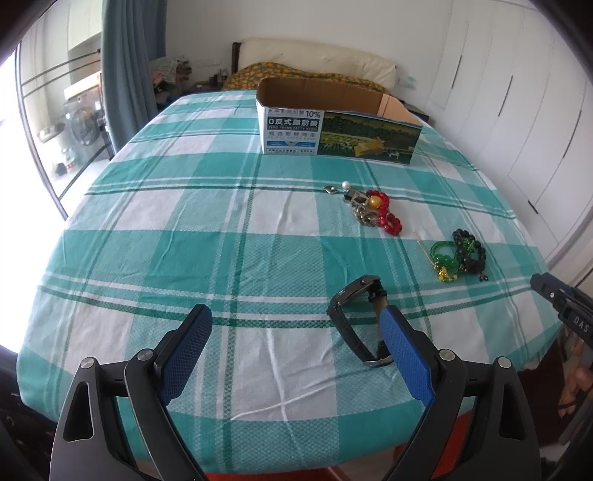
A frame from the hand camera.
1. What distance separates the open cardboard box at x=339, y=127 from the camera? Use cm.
31.4cm.
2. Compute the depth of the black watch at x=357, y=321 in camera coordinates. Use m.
0.180m.
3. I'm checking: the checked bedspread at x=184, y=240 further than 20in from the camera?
No.
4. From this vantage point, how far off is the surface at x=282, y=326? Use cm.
17.3cm.
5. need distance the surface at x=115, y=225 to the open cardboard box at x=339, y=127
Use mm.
342mm.
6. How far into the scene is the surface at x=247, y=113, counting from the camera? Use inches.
18.5in.
